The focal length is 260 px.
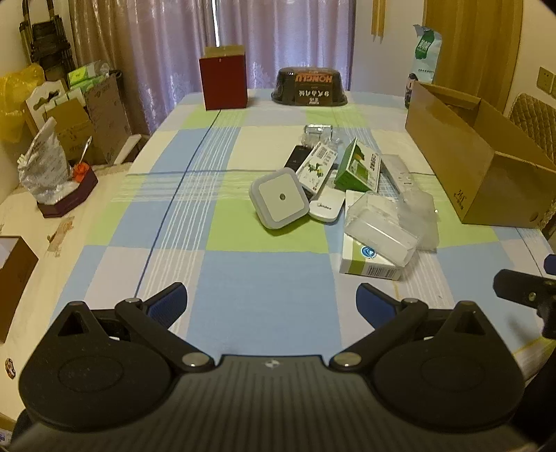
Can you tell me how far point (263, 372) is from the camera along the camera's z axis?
0.06 metres

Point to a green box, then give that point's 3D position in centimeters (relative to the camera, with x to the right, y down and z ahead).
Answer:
[358, 168], at (12.1, -7.6, 34.6)

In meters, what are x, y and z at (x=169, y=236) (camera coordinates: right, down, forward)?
(-0.134, 0.018, 0.318)

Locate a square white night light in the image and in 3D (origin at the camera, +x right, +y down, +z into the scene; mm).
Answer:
(280, 198), at (9, -28, 309)

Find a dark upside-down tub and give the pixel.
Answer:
(309, 87)

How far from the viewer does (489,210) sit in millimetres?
292

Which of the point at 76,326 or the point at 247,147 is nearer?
the point at 76,326

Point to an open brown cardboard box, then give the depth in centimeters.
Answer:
(476, 163), 27.5 centimeters

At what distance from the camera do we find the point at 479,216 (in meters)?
0.30

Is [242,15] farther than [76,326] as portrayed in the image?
Yes

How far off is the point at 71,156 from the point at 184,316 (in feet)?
3.70

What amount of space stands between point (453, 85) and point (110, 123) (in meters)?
1.49

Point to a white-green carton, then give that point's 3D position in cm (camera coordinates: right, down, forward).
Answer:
[370,266], at (10.3, 4.6, 25.7)

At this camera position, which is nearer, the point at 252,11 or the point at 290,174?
the point at 290,174

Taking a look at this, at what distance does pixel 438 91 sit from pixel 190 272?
2.042 ft

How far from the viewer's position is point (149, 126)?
158.6 cm

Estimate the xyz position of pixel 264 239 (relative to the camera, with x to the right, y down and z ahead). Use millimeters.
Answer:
(-9, 21, 312)

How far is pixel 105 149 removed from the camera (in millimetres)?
988

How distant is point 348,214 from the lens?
30.0 cm

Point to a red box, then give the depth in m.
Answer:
(224, 82), 0.556 m

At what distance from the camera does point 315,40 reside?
1.24m

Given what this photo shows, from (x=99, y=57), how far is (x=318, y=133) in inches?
70.46

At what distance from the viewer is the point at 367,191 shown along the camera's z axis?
12.98 inches
